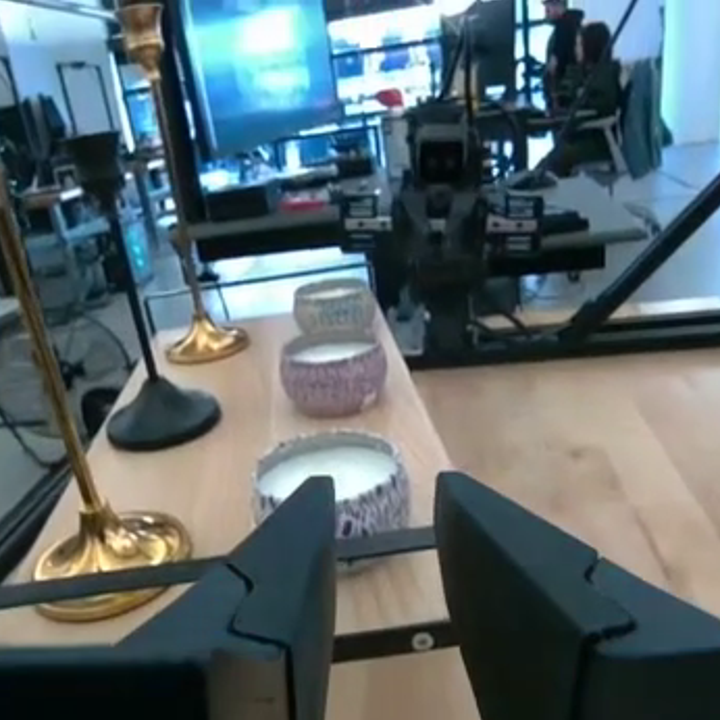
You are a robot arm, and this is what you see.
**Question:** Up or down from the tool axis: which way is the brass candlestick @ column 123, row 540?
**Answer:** In the tool frame, the vertical direction toward the brass candlestick @ column 123, row 540 is down.

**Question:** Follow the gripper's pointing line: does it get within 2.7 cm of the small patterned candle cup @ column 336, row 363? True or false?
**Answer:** false

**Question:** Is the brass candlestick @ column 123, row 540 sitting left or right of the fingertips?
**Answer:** Relative to the gripper, the brass candlestick @ column 123, row 540 is on the left.

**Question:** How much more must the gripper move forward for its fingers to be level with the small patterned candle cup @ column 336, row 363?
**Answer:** Only counting the approach direction, the small patterned candle cup @ column 336, row 363 is forward of the fingertip plane by 25.2 cm.

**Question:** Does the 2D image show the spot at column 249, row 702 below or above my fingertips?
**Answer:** The spot at column 249, row 702 appears below the fingertips in the 2D image.

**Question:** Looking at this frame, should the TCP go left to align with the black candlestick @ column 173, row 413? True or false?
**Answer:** true

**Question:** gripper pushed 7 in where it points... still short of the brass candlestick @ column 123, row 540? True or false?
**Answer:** false

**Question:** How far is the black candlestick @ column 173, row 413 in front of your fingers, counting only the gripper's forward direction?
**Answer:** The approach-axis offset between the TCP and the black candlestick @ column 173, row 413 is 26.1 cm.

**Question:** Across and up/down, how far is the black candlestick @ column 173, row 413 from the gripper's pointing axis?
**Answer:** To center the black candlestick @ column 173, row 413 on the tool axis, the gripper moves 9.3 cm left and 9.5 cm down.

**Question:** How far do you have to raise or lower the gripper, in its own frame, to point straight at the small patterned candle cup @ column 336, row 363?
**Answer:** The TCP, moving up or down in the gripper frame to center on the small patterned candle cup @ column 336, row 363, needs to go 6.2 cm down.

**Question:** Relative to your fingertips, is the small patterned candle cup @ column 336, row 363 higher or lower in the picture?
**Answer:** In the picture, the small patterned candle cup @ column 336, row 363 appears higher than the fingertips.

